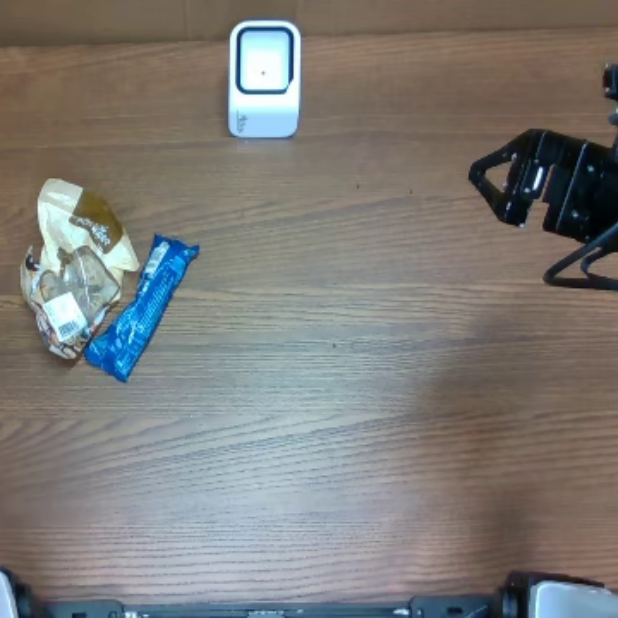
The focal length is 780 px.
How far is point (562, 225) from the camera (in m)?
0.542
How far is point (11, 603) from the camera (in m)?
0.686
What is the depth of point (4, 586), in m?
0.692
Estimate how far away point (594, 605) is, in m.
0.571
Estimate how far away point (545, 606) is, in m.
0.645
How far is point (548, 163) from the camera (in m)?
0.549
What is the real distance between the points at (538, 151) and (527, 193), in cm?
2.9
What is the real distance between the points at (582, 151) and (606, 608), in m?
0.320
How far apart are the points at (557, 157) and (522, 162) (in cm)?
2.5
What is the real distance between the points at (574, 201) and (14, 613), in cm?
55.7
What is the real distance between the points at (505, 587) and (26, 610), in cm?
43.1
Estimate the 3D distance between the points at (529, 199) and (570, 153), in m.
0.040
